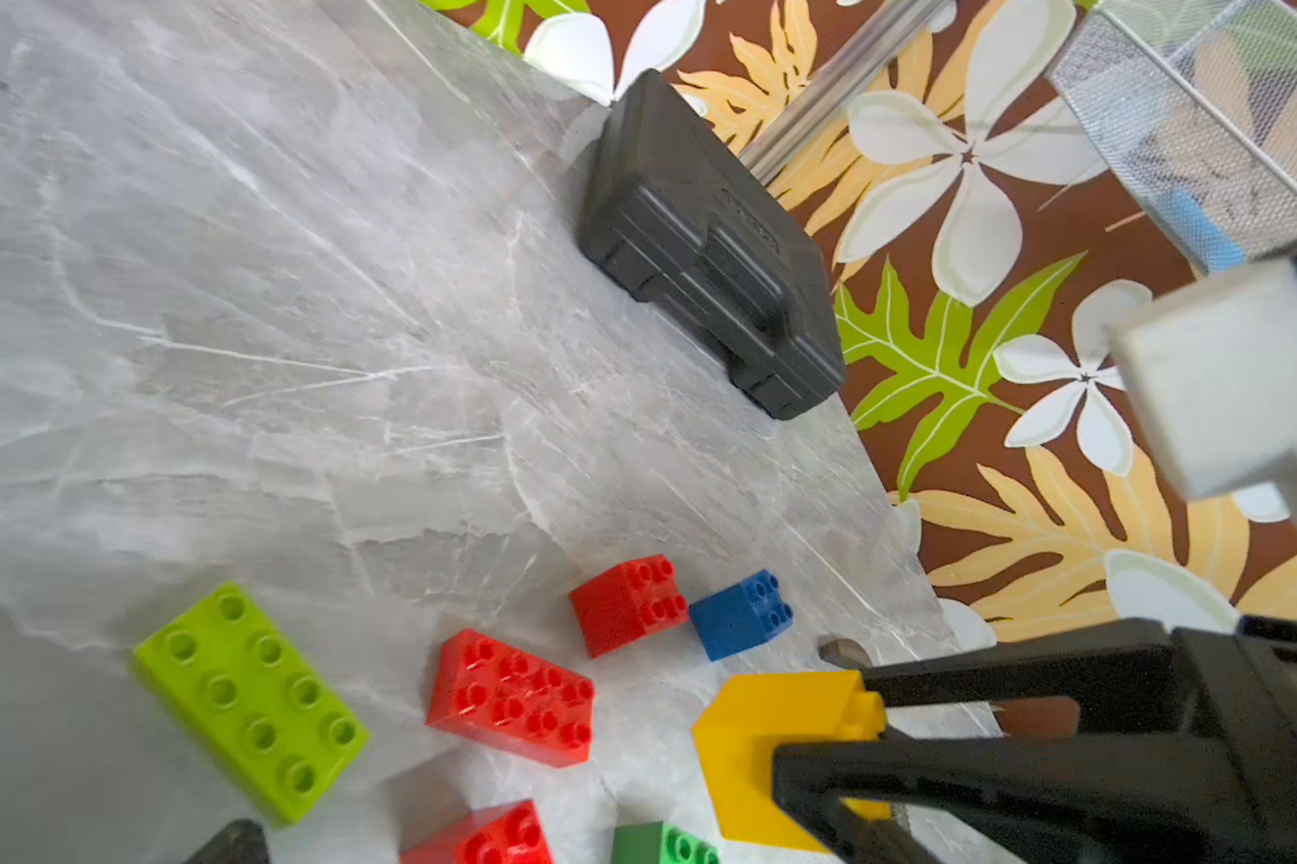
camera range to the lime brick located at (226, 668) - 176mm.
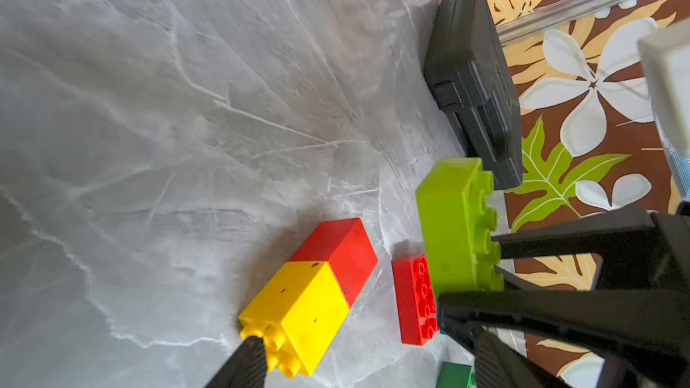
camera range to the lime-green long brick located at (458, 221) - 125mm.
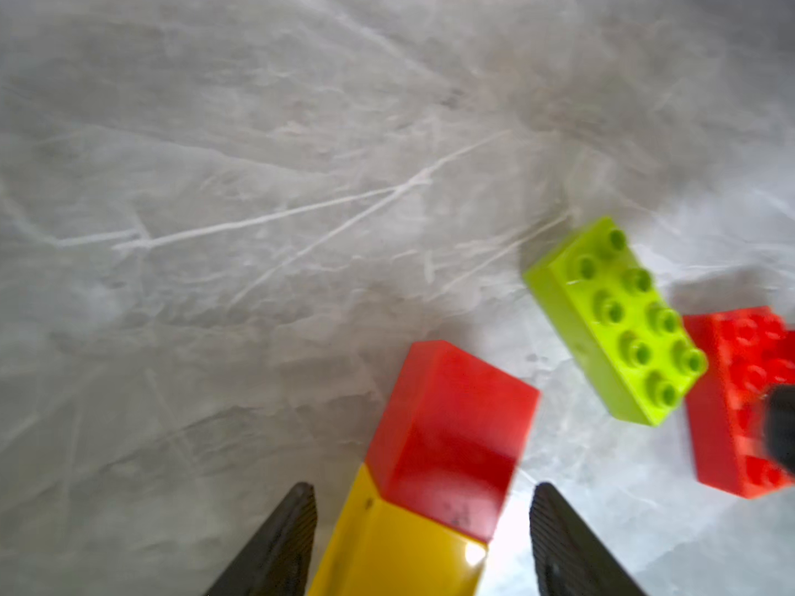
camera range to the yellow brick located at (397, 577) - 85mm.
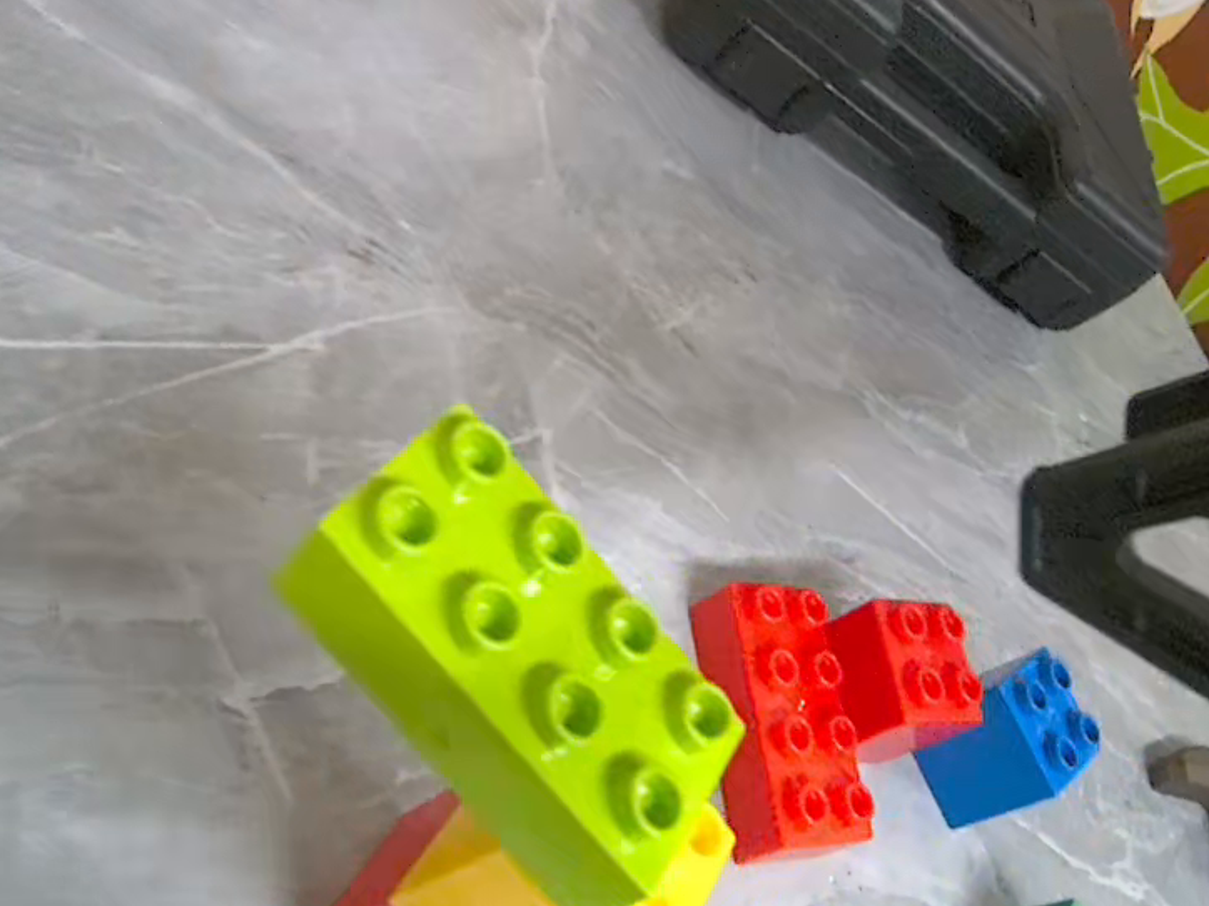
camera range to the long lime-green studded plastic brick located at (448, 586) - 149mm.
